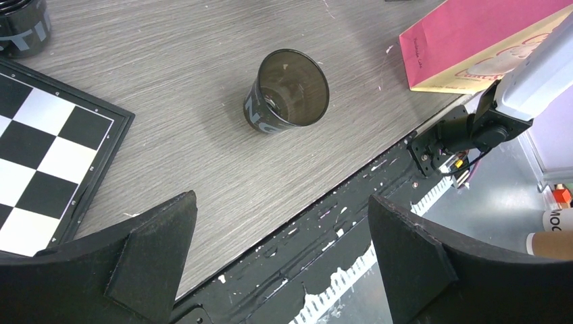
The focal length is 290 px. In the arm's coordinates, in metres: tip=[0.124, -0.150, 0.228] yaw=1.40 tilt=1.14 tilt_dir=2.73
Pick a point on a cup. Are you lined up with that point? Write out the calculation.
Cup: pixel (285, 104)
Where the gripper would land if lowered vertically: (199, 213)
Gap right in the picture ≈ 0.098 m
Gap up in the picture ≈ 0.144 m
Picture right, in the arm's axes = (cos(yaw), sin(yaw)) = (cos(1.40), sin(1.40)) = (0.170, 0.985)
Picture up, in the arm's axes = (-sin(yaw), cos(yaw)) = (-0.985, 0.170)
Move = gap right * picture right + gap up * picture up = 0.098 * (0.170, 0.985) + 0.144 * (-0.985, 0.170) = (-0.125, 0.121) m
Target = tip + move = (0.124, -0.150) + (-0.125, 0.121) = (-0.001, -0.029) m
Distance to move = sqrt((-0.125)^2 + 0.121^2) = 0.174 m
Lined up (within 0.02 m)? 0.174 >= 0.02, so no
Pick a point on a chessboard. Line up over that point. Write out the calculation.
Chessboard: pixel (62, 127)
Where the gripper would land if lowered vertically: (199, 213)
Gap right in the picture ≈ -0.138 m
Gap up in the picture ≈ 0.078 m
Picture right, in the arm's axes = (cos(yaw), sin(yaw)) = (cos(1.40), sin(1.40)) = (0.170, 0.985)
Picture up, in the arm's axes = (-sin(yaw), cos(yaw)) = (-0.985, 0.170)
Move = gap right * picture right + gap up * picture up = -0.138 * (0.170, 0.985) + 0.078 * (-0.985, 0.170) = (-0.100, -0.123) m
Target = tip + move = (0.124, -0.150) + (-0.100, -0.123) = (0.024, -0.273) m
Distance to move = sqrt((-0.100)^2 + (-0.123)^2) = 0.159 m
Lined up before moving (within 0.02 m)? 0.159 >= 0.02, so no
